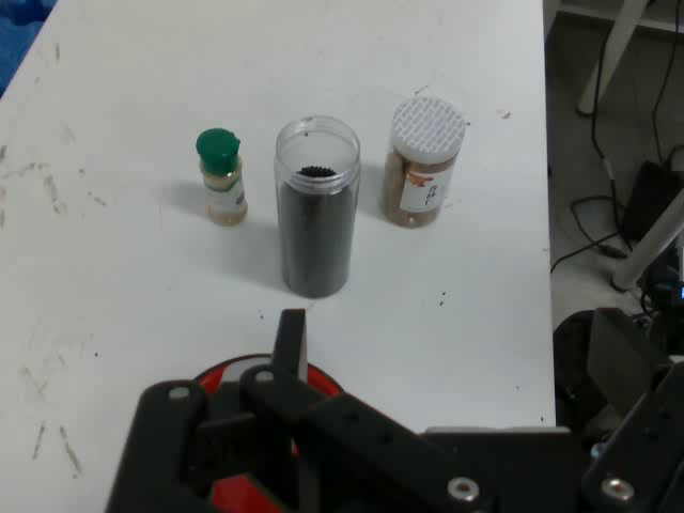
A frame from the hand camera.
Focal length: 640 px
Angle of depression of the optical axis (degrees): 59°
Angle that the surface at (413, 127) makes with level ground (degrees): 2°
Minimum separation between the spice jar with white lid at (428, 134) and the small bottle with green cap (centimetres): 13 cm
